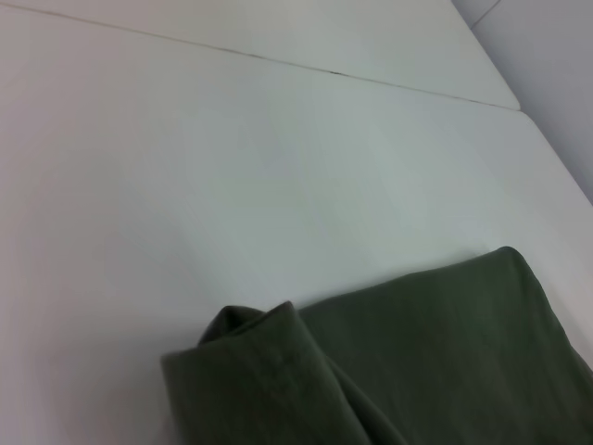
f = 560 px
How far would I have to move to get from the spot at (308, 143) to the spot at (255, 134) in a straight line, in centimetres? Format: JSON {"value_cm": 5.9}
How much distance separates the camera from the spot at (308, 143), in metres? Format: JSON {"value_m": 0.483}
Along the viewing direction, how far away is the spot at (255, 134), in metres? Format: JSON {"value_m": 0.443}
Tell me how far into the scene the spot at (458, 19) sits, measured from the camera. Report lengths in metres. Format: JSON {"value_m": 0.967}
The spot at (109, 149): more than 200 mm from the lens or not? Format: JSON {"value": true}
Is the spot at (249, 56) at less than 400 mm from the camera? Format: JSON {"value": false}
